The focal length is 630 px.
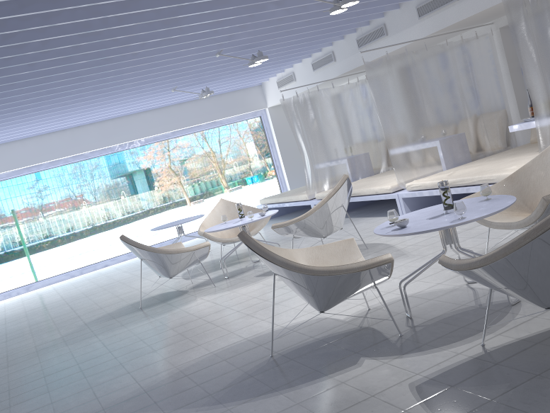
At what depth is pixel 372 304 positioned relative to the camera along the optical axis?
13.6 ft

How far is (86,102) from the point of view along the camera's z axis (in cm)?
871

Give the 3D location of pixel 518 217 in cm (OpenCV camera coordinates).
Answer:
(165, 7, 426)

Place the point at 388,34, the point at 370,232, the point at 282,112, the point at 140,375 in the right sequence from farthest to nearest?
the point at 282,112 > the point at 388,34 > the point at 370,232 > the point at 140,375

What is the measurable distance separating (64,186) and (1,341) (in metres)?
6.12

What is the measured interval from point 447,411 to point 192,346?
229 centimetres

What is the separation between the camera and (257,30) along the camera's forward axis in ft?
23.3

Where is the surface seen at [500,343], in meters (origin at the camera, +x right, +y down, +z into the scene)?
(1.06, 0.64, 2.94)

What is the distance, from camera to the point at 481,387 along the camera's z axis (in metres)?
2.55

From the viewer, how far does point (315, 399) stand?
2.88m

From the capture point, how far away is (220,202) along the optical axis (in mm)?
7986

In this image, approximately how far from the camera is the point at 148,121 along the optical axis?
11191 millimetres

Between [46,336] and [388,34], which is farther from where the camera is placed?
[388,34]

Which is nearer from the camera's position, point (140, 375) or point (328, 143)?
point (140, 375)

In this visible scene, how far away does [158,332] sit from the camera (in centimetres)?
503

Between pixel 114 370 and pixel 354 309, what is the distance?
1.69 m

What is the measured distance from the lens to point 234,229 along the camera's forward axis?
7830 millimetres

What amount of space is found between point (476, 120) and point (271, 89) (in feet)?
16.0

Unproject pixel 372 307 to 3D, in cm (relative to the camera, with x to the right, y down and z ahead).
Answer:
(64, 66, 409)

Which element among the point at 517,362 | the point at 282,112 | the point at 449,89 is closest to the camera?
the point at 517,362

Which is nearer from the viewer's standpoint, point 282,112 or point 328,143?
point 328,143

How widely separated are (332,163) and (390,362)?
6.55 meters

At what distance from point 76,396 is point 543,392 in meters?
2.80
